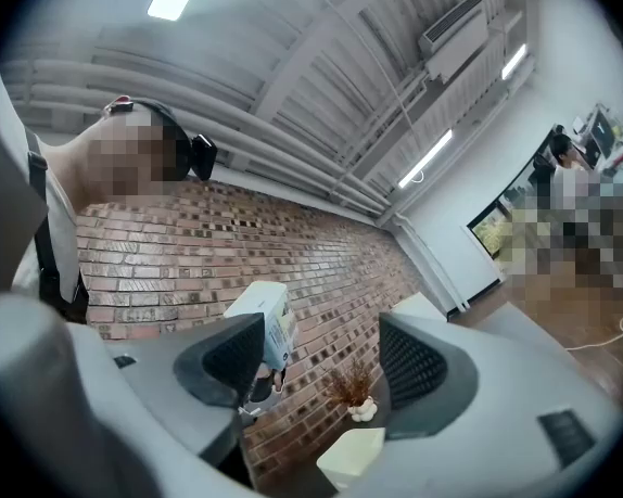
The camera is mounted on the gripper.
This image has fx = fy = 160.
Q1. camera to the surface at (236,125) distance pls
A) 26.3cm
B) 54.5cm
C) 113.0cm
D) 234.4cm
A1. C

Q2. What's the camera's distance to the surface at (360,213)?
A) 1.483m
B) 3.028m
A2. B

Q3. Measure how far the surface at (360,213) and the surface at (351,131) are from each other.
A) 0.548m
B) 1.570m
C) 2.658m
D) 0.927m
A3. B

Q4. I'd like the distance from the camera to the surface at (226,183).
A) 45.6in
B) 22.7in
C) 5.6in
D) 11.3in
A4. A

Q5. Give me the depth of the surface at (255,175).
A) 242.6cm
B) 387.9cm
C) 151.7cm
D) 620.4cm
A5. C

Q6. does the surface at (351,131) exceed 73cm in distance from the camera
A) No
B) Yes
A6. B

